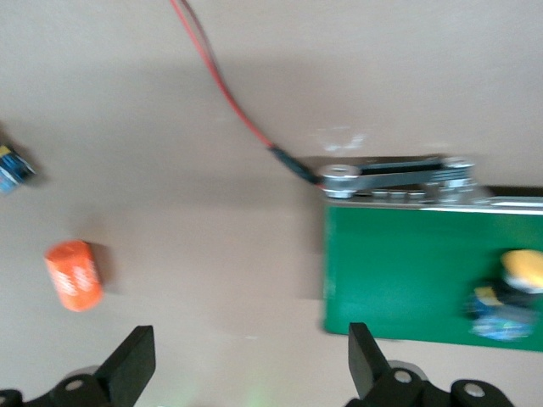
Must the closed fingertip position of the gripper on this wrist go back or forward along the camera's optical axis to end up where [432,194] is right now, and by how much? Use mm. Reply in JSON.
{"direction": "forward", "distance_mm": 104}

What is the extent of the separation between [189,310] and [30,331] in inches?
11.94

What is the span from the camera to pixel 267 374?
502 mm

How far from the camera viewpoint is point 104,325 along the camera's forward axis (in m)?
0.505

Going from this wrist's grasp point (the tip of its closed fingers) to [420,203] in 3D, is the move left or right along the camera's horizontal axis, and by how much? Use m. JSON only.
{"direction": "right", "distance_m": 0.127}

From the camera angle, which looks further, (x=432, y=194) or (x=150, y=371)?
(x=432, y=194)

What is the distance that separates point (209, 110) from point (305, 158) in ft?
0.343

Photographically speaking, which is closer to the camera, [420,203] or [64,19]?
[420,203]

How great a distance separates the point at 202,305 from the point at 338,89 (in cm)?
32.8

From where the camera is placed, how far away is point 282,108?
308 millimetres

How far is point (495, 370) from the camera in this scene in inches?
16.84

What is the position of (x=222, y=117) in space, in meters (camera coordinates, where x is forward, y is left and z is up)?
(0.320, 0.050, 0.088)

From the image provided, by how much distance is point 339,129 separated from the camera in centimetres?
30.9

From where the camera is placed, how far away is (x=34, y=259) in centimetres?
45.9

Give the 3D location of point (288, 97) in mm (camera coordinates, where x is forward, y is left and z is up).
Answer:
(302, -14, 101)

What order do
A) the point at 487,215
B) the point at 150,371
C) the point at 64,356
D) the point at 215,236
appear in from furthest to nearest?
1. the point at 64,356
2. the point at 215,236
3. the point at 487,215
4. the point at 150,371

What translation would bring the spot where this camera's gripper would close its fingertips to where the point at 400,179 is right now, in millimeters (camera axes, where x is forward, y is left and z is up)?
(102, -113, 85)

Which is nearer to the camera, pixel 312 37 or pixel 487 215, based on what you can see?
pixel 487 215

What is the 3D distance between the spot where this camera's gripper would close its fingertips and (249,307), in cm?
28.4

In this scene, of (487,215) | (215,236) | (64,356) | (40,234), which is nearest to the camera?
(487,215)

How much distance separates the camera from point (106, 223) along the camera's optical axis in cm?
40.8

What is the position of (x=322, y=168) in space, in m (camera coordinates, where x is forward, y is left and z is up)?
(0.330, -0.049, 0.039)

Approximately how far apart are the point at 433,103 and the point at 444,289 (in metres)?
0.166

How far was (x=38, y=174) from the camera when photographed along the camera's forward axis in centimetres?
38.7

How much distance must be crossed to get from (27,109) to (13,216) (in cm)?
16.0

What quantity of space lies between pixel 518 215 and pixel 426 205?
68 mm

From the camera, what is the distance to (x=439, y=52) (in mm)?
267
